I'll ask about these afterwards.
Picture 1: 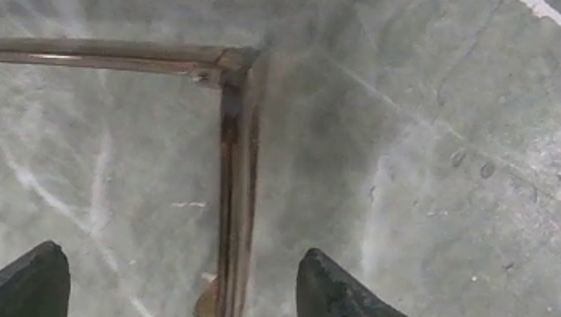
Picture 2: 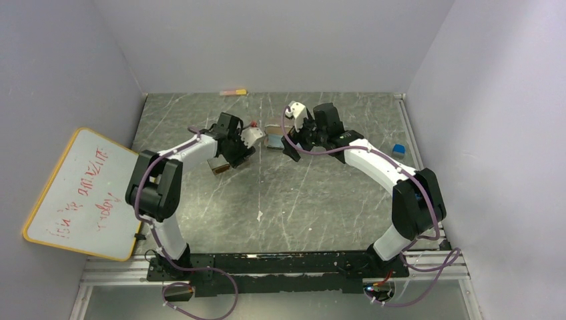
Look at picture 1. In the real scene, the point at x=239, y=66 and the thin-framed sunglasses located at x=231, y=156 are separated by 2.3 cm, point to point.
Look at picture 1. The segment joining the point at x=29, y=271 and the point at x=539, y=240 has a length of 11.8 cm.
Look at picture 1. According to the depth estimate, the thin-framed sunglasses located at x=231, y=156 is 17.1 cm from the camera.
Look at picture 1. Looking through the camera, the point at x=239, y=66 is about 16.4 cm away.
